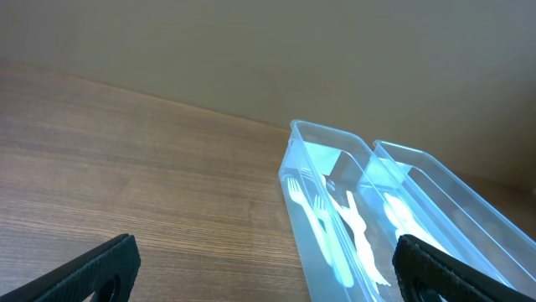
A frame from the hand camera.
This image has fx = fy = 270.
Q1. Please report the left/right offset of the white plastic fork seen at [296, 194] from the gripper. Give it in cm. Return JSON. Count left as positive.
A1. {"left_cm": -3.9}

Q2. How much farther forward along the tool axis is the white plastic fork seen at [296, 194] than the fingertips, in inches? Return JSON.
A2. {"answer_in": 9.6}

